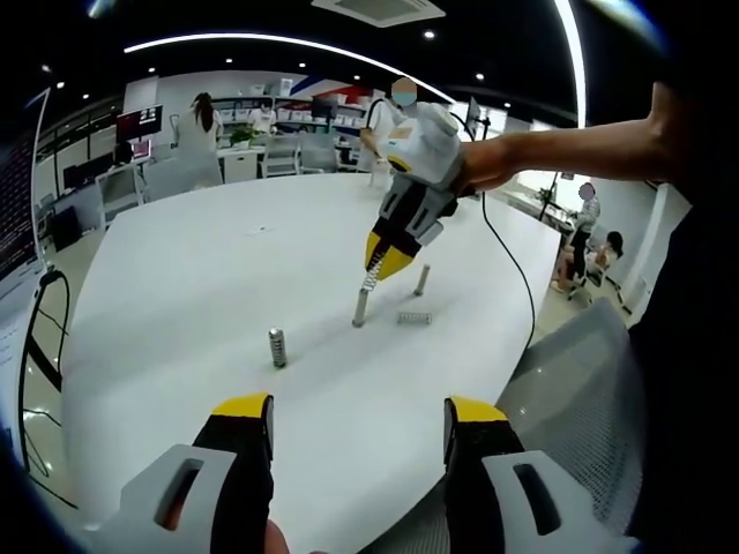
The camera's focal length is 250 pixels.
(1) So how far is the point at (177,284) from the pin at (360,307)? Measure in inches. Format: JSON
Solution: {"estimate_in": 12.9}
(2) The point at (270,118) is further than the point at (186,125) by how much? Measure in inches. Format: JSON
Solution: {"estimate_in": 71.5}
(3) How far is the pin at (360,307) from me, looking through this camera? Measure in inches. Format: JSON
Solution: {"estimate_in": 12.6}
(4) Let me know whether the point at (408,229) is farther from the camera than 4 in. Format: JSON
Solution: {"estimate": true}
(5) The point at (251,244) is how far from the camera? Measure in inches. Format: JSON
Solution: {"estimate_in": 19.2}
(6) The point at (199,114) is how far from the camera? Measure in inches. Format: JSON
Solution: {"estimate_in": 56.6}
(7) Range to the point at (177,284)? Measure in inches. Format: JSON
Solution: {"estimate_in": 13.4}
